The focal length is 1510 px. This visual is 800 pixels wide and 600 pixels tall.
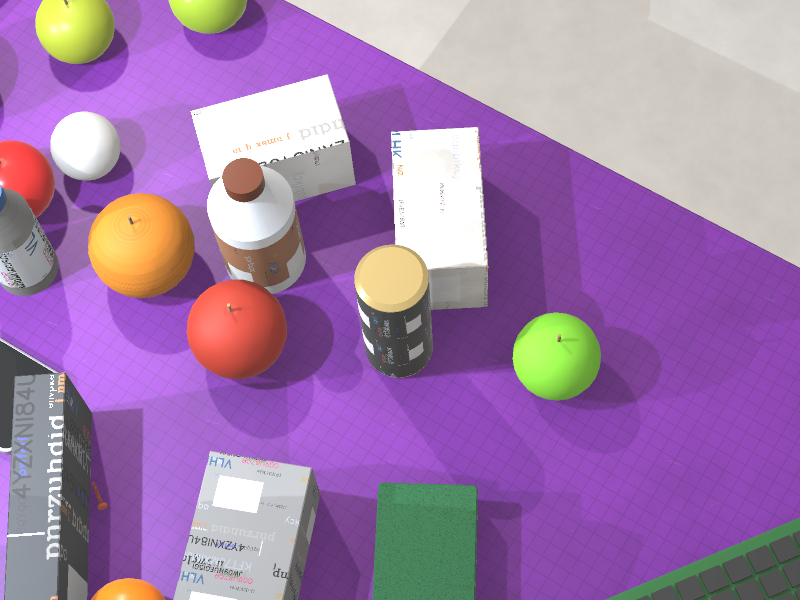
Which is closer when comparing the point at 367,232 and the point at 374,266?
the point at 374,266

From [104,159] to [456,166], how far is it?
0.291 meters

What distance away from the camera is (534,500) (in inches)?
44.75

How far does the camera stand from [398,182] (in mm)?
1168

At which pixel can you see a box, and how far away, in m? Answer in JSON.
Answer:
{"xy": [443, 211], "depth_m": 1.156}

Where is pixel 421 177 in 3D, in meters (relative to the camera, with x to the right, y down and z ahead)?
(0.017, -0.095, 1.169)

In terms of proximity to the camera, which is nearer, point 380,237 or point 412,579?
point 412,579

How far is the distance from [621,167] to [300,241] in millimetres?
939

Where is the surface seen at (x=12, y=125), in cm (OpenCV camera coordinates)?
(-33.1, -14.9, 129.3)

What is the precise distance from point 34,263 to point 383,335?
0.962 ft

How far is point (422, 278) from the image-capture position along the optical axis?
1.069 meters

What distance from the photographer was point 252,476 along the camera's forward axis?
1084mm

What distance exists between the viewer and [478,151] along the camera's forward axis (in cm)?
117.6

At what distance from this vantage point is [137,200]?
46.30 inches

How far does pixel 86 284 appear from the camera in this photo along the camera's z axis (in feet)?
4.028

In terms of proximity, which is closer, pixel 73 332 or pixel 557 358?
pixel 557 358

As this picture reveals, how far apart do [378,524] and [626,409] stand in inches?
8.51

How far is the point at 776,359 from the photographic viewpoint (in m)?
1.175

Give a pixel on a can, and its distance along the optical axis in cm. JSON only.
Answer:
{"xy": [395, 310], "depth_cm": 106.3}
